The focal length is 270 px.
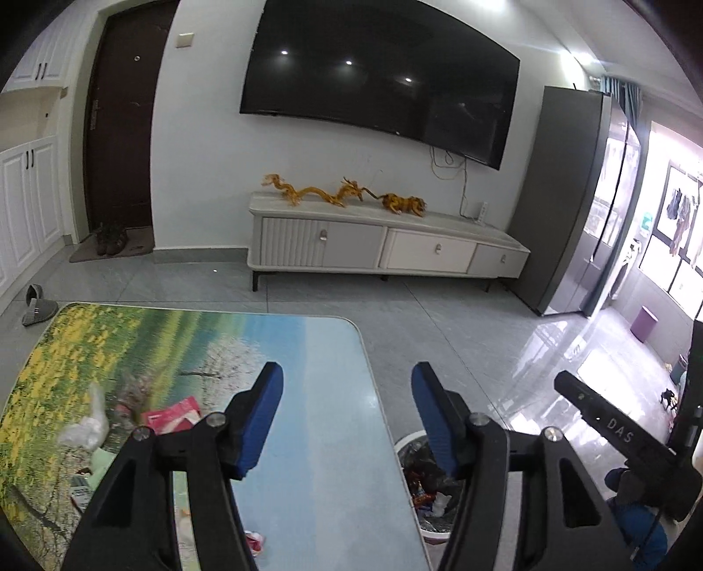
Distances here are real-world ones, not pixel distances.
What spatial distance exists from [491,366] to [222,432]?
49.89 inches

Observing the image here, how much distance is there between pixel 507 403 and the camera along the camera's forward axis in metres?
0.91

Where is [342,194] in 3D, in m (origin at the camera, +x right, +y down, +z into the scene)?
(-0.026, -0.498, 1.261)

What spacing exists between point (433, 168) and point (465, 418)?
162.2 cm

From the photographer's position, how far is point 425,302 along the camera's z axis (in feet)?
4.73

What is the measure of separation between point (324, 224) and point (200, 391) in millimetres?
966

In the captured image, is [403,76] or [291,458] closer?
[291,458]

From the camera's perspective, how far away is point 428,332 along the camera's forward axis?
122.3 centimetres

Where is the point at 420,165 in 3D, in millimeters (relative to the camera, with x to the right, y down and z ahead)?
(415, -748, 1382)

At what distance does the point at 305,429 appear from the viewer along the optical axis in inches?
10.52

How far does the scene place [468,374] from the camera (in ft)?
3.37

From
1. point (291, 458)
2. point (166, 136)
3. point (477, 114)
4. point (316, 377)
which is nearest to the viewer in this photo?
point (291, 458)

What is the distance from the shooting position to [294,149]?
1175 millimetres

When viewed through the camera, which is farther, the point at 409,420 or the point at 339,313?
the point at 339,313

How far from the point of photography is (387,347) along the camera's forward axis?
1.09 metres

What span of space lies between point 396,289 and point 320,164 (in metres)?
0.79

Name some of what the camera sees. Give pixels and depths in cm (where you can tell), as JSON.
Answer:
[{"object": "dark television", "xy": [382, 83], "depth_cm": 101.1}, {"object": "red packet", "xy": [174, 415], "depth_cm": 21.1}, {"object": "brown door", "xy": [118, 131]}, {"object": "crumpled white plastic bag", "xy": [88, 426]}, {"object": "table", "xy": [325, 395], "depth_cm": 31.2}, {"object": "tall grey cupboard", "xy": [567, 197], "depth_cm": 126.1}]

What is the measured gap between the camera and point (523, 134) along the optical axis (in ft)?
4.51
